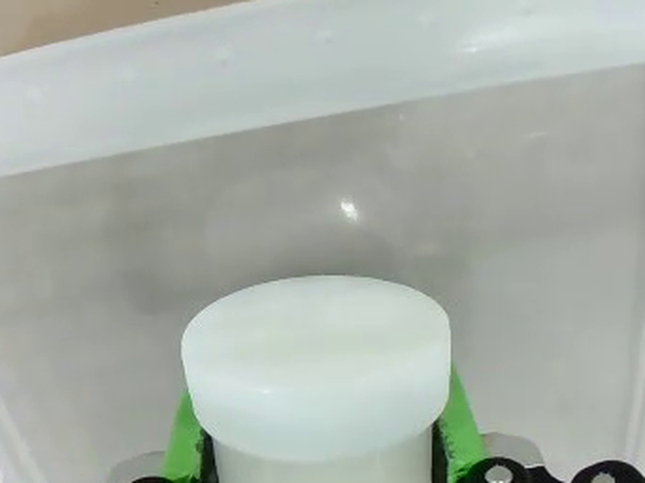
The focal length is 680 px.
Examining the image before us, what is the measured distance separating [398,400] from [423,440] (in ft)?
0.045

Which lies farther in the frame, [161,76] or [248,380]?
[248,380]

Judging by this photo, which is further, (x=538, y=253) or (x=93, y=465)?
(x=93, y=465)

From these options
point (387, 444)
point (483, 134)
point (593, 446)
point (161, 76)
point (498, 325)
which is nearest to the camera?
point (161, 76)

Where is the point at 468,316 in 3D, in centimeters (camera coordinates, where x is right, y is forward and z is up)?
(3.7, 16.9, -1.9)

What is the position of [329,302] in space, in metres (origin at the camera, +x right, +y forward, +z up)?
(0.001, 0.143, -0.013)

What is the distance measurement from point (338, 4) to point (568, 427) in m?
0.169

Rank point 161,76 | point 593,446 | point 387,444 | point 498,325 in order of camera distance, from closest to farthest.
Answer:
point 161,76 → point 387,444 → point 498,325 → point 593,446

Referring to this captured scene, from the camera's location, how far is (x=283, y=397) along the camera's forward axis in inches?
4.82

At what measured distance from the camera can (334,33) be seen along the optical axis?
0.201 ft

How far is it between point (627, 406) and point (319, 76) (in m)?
0.172

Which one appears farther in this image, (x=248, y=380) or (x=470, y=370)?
(x=470, y=370)

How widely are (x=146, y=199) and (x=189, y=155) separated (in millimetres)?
14

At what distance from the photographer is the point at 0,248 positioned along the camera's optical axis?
5.91 inches

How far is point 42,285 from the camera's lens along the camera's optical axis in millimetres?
156

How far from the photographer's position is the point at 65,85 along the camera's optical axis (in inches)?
2.43

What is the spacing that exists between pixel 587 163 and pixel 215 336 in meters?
0.093

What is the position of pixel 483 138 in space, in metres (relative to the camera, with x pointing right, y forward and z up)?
(0.036, 0.147, 0.022)

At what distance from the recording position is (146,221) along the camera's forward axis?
0.492 feet

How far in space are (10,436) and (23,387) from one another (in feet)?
0.064

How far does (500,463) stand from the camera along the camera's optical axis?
0.120 m

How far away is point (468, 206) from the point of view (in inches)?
6.08

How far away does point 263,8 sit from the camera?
0.205ft
